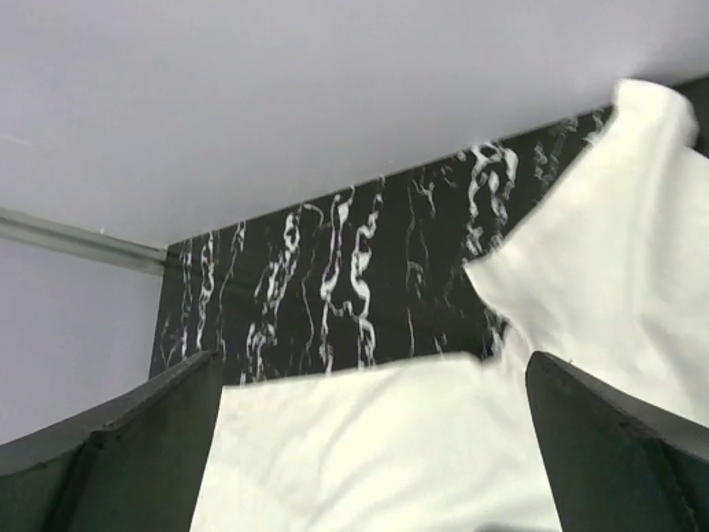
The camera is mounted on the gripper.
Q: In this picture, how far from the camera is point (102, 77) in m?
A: 0.376 meters.
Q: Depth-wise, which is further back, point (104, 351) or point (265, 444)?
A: Point (104, 351).
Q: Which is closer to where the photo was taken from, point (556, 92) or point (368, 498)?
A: Point (556, 92).
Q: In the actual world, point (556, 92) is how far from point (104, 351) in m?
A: 0.639 meters.
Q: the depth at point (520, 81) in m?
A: 0.351 meters.
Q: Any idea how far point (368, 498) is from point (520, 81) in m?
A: 0.328 meters.
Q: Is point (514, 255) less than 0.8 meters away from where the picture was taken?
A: Yes.
